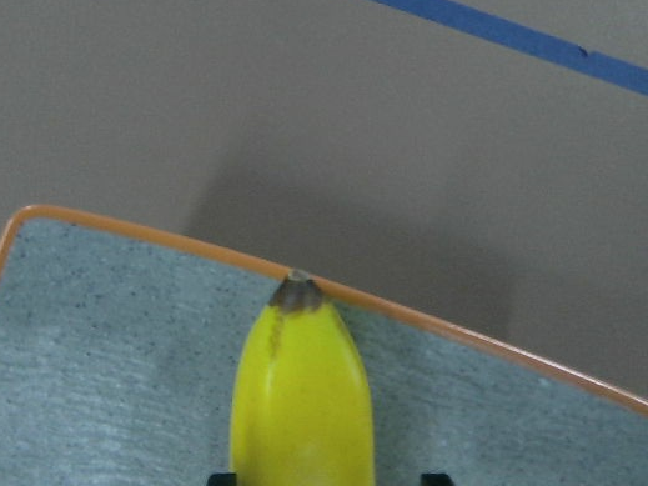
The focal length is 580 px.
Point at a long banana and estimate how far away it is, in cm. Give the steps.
Location: (301, 417)
Endpoints: (236, 377), (366, 377)
Apparent size = 366 - 236 = 130 px
Real size ~ 3.4 cm
Distance = focal length * real size / apparent size = 580 * 3.4 / 130 = 15.2 cm
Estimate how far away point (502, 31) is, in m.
0.227
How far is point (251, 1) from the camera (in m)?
0.223
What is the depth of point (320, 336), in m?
0.145
